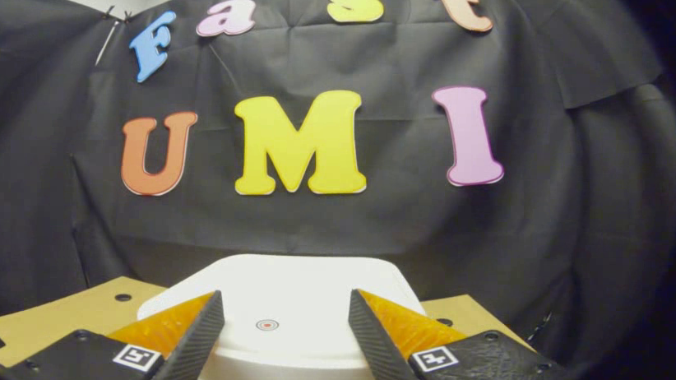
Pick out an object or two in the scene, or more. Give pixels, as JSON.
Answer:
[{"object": "closed lid", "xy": [287, 288]}]

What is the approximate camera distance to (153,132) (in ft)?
2.22

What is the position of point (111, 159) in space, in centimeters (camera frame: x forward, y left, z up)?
(65.5, 78.6, 11.6)

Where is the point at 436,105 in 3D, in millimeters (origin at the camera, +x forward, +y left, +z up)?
(639, -274, 250)

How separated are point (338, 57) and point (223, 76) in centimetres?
36.5

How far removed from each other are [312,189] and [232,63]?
1.716 feet

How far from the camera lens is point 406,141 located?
0.65m

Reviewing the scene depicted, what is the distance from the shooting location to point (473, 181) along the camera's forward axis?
1.981ft

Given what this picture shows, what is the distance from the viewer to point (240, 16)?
2.301 ft

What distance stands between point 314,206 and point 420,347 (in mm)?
584

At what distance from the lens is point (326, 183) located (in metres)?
0.66

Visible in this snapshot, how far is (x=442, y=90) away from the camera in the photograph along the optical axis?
63.4cm

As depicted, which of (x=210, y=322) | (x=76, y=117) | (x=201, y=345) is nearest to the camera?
(x=201, y=345)

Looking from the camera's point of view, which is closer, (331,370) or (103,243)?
(331,370)

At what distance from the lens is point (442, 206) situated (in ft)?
2.05

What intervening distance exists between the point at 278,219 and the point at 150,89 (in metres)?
0.71

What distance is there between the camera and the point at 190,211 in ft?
2.18

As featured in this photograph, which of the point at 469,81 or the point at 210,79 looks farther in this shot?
the point at 210,79
